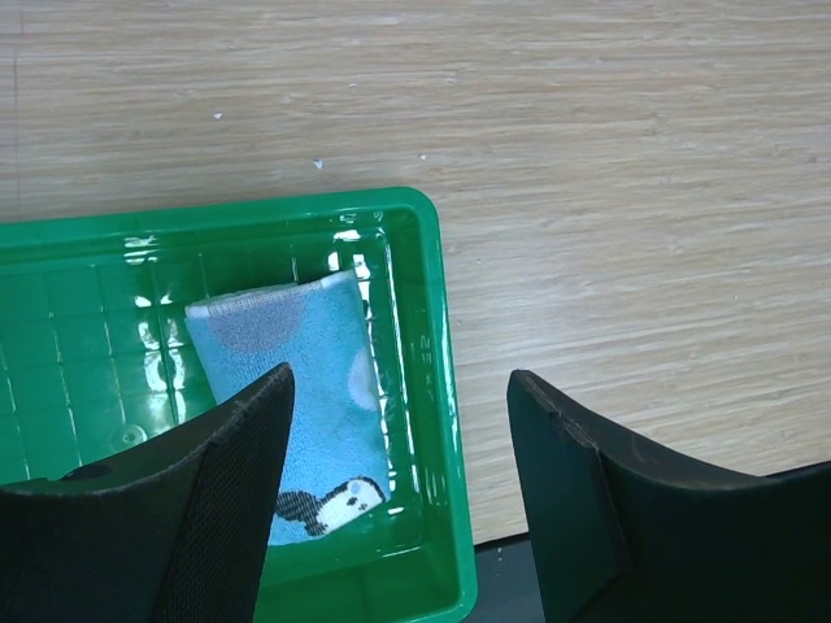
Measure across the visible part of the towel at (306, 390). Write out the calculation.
Real span: about 13.2 cm
Endpoints: (266, 287), (356, 518)
Span in pixels = sqrt((356 - 266)^2 + (518 - 287)^2) = 248 px
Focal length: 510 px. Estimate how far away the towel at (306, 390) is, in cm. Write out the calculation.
Depth = focal length * real span / span in pixels = 510 * 13.2 / 248 = 27.1 cm
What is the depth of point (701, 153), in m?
0.37
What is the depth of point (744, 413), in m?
0.40
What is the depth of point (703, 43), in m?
0.36
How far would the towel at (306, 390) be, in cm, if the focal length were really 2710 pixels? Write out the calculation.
Depth = focal length * real span / span in pixels = 2710 * 13.2 / 248 = 144.2 cm
